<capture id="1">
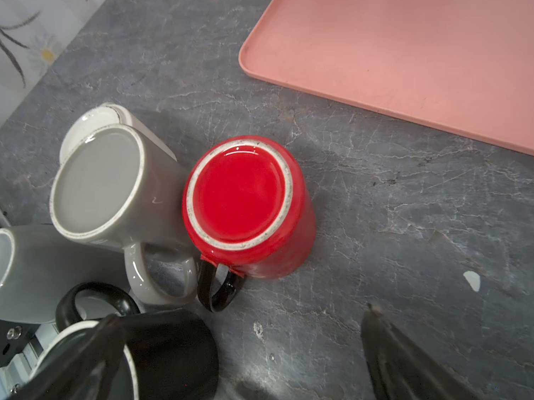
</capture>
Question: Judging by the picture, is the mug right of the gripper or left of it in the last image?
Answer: Left

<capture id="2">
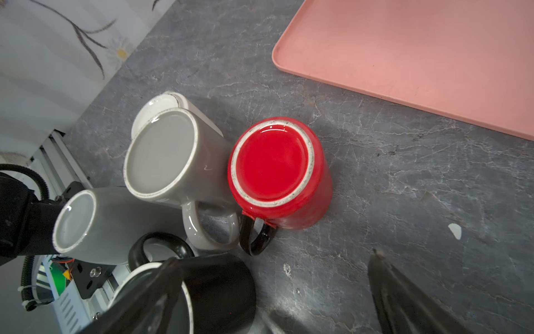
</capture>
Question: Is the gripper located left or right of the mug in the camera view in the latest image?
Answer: Right

